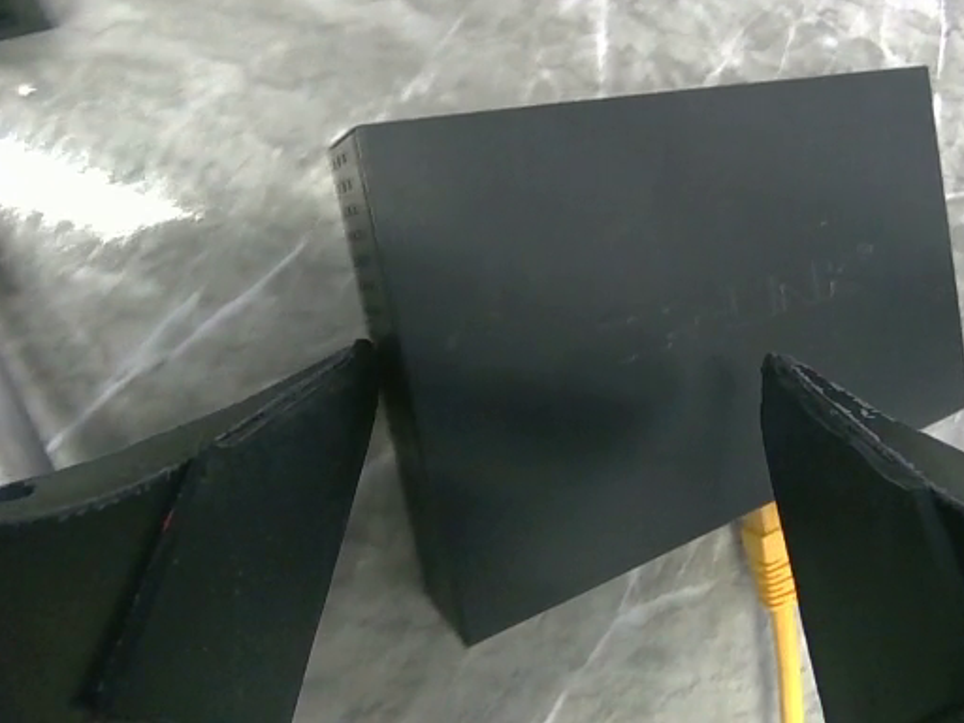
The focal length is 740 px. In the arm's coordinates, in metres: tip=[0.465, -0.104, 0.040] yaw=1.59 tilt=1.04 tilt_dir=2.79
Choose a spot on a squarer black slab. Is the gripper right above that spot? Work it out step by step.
Squarer black slab: pixel (586, 273)
Where the gripper would land: (565, 367)
Gap right in the picture ≈ 0.003 m
Gap up in the picture ≈ 0.018 m
Picture right, in the arm's axes = (cos(yaw), sin(yaw)) = (cos(1.59), sin(1.59)) = (-0.019, 1.000)
Picture up, in the arm's axes = (-sin(yaw), cos(yaw)) = (-1.000, -0.019)
Move = gap right × picture right + gap up × picture up = 0.003 × (-0.019, 1.000) + 0.018 × (-1.000, -0.019) = (-0.018, 0.003) m
Target = tip + move = (0.465, -0.104) + (-0.018, 0.003) = (0.447, -0.101) m
Distance to move = √((-0.018)² + 0.003²) = 0.018 m
Lined up (within 0.02 m)? 0.018 < 0.02, so yes
